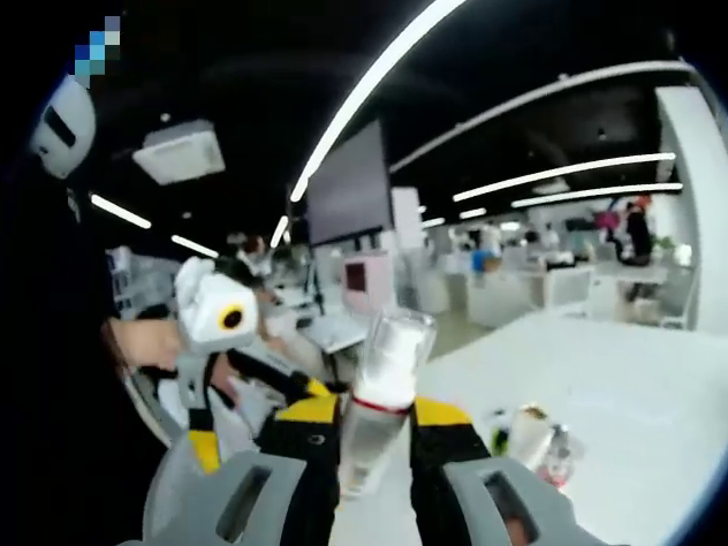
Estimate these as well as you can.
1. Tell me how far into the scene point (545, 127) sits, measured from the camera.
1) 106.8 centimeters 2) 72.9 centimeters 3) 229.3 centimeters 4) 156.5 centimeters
3)
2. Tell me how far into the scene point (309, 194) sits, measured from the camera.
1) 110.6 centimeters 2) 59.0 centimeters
1)
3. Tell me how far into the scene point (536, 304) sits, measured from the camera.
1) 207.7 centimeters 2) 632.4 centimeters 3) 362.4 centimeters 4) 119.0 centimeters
1)
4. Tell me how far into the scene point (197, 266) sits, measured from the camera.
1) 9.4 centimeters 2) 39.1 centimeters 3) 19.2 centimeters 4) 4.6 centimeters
3)
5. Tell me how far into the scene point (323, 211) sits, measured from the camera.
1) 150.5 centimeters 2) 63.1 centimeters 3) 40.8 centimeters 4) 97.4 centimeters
4)
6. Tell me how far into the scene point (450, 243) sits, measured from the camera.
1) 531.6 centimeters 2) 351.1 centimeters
1)
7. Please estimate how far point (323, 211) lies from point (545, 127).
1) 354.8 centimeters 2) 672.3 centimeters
1)
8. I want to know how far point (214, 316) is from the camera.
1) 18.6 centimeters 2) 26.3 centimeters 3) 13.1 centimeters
1)
